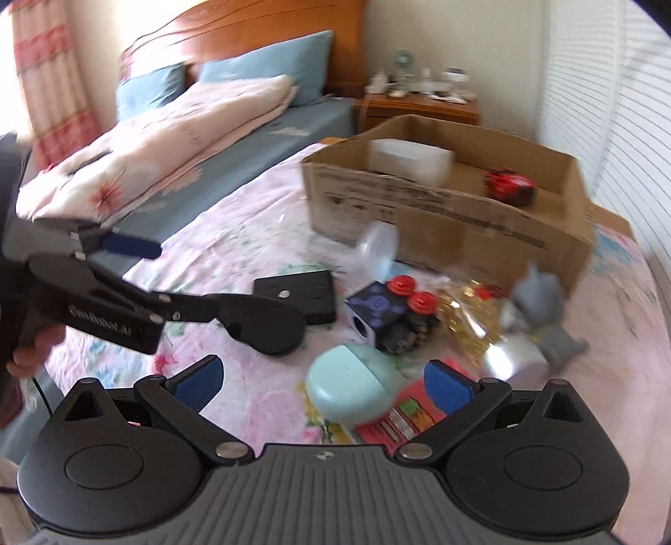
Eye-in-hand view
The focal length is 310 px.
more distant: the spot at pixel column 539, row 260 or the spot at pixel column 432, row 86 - The spot at pixel column 432, row 86.
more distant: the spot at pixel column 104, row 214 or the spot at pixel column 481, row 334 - The spot at pixel column 104, row 214.
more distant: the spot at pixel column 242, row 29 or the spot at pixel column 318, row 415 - The spot at pixel column 242, row 29.
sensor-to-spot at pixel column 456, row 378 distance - 0.103 m.
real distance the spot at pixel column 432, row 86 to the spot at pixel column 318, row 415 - 1.370 m.
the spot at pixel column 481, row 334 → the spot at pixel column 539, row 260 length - 0.078 m.
